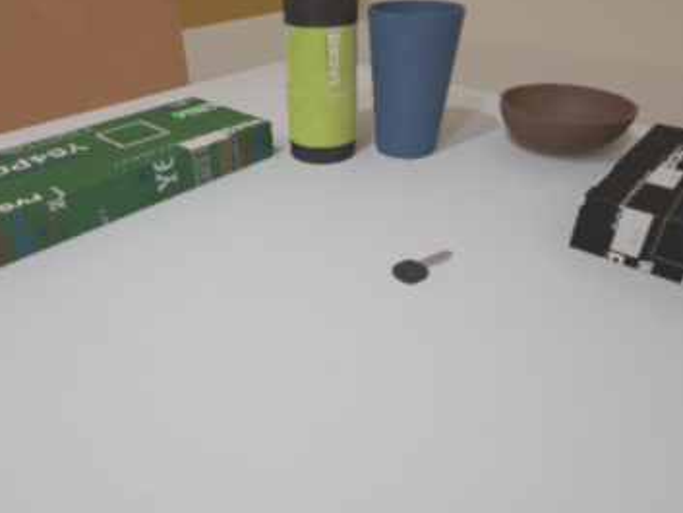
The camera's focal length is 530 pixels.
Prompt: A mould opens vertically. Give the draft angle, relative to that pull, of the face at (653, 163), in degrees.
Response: 90 degrees.

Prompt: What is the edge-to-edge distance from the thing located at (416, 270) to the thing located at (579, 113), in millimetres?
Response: 164 millimeters.

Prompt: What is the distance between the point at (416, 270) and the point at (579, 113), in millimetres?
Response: 289 millimeters.

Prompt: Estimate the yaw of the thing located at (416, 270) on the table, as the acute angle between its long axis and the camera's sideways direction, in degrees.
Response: 37 degrees.

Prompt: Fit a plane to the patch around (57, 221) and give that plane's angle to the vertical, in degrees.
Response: 0 degrees.

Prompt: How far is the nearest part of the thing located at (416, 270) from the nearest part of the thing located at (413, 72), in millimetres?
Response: 144 millimeters.

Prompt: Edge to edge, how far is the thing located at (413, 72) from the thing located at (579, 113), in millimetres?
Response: 48 millimeters.

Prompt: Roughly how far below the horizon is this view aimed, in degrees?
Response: 33 degrees.

